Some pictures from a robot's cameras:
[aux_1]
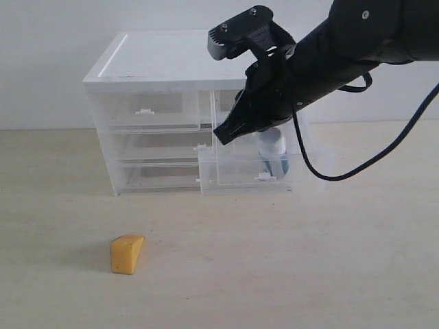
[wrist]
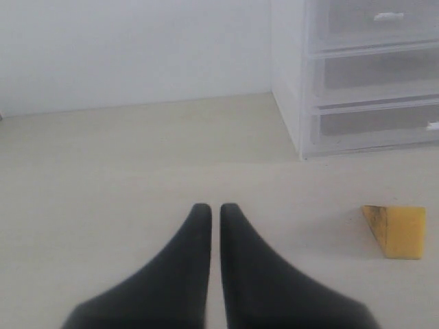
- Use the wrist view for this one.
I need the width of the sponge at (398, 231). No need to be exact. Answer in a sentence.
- I'd put it at 49 mm.
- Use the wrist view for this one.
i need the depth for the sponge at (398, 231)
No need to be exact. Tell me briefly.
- 312 mm or so.
